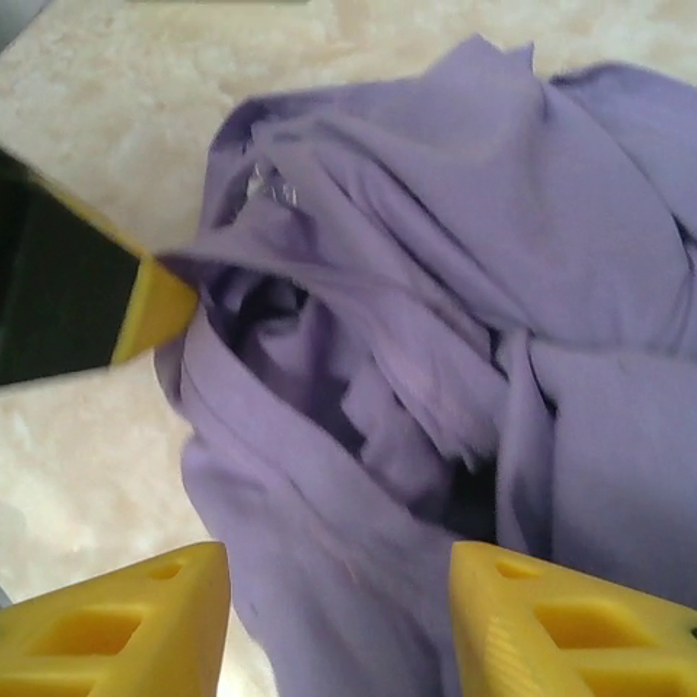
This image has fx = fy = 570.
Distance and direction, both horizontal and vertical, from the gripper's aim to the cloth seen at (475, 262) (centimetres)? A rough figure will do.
right: 4 and up: 2
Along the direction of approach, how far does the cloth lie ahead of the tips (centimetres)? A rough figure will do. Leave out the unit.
11
